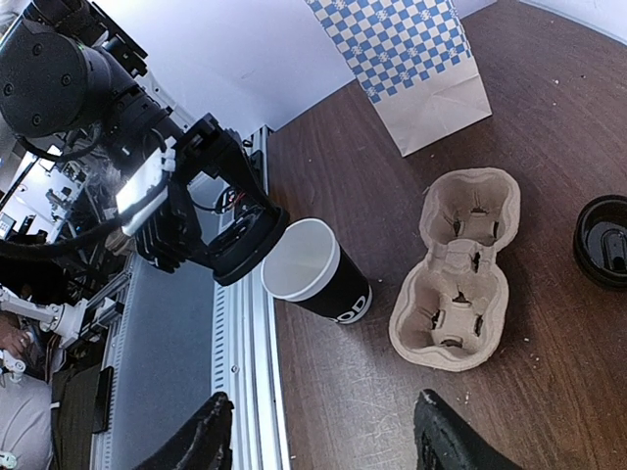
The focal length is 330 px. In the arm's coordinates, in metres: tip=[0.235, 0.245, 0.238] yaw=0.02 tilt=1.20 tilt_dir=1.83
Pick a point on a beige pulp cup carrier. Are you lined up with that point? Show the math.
Beige pulp cup carrier: at (447, 320)
Where the gripper would land if lowered vertically: (459, 436)
Gap right in the image ≈ 0.008 m, ignoring height (the point only appears left of the landing spot because of the viewpoint)
Gap up in the image ≈ 0.116 m
Image right, in the arm's axes = (cos(yaw), sin(yaw)) = (cos(0.02), sin(0.02)) = (1.000, 0.020)
Image up, in the arm's axes = (-sin(yaw), cos(yaw)) = (-0.020, 1.000)
Move = gap right × image right + gap up × image up = 0.008 × (1.000, 0.020) + 0.116 × (-0.020, 1.000) = (0.006, 0.116) m
Goal = tip + move = (0.235, 0.245) + (0.006, 0.116) = (0.241, 0.361) m
Length of the move = √(0.006² + 0.116²) = 0.116 m
Lined up (within 0.02 m)? 0.116 ≥ 0.02, so no
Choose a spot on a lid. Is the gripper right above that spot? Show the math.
Lid: at (600, 245)
Where the gripper would land if lowered vertically: (459, 436)
Gap right in the image ≈ 0.177 m
Gap up in the image ≈ 0.121 m
Image right, in the arm's axes = (cos(yaw), sin(yaw)) = (cos(0.02), sin(0.02)) = (1.000, 0.020)
Image up, in the arm's axes = (-sin(yaw), cos(yaw)) = (-0.020, 1.000)
Move = gap right × image right + gap up × image up = 0.177 × (1.000, 0.020) + 0.121 × (-0.020, 1.000) = (0.175, 0.125) m
Goal = tip + move = (0.235, 0.245) + (0.175, 0.125) = (0.410, 0.370) m
Length of the move = √(0.175² + 0.125²) = 0.215 m
Lined up (within 0.02 m)? 0.215 ≥ 0.02, so no
